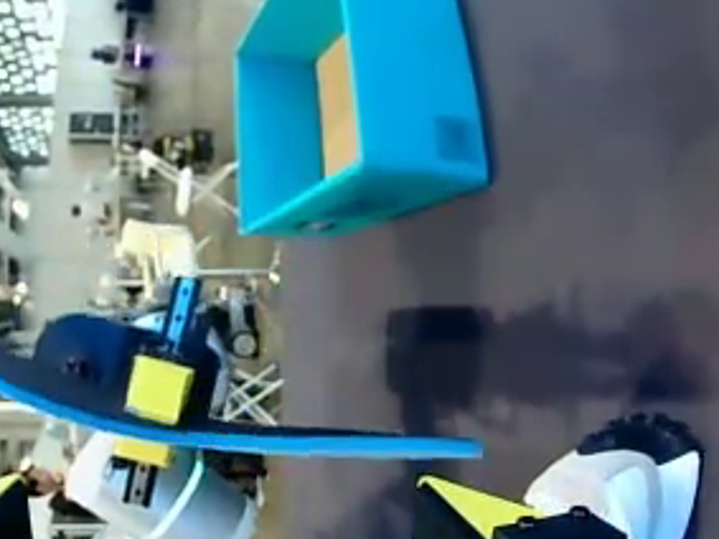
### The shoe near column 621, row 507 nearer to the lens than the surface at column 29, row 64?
yes

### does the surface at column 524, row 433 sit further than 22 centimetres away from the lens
yes

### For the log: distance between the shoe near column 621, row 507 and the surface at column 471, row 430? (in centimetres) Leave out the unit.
25.5

